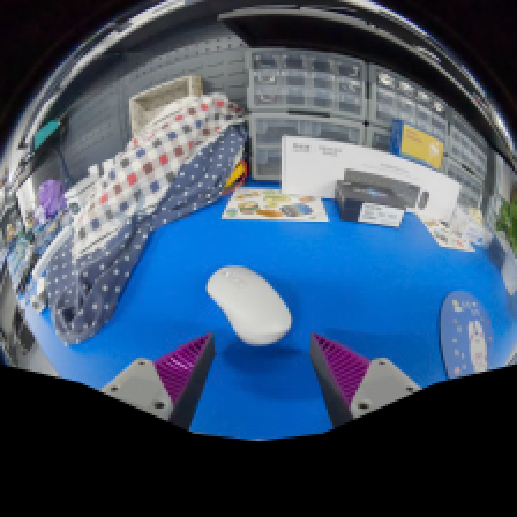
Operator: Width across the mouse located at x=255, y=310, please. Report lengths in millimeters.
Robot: 58 mm
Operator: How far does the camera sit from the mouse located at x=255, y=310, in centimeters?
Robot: 20.3 cm
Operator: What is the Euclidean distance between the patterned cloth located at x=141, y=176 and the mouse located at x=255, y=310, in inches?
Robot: 12.1 in
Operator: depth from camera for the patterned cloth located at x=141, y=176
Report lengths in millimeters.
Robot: 300 mm
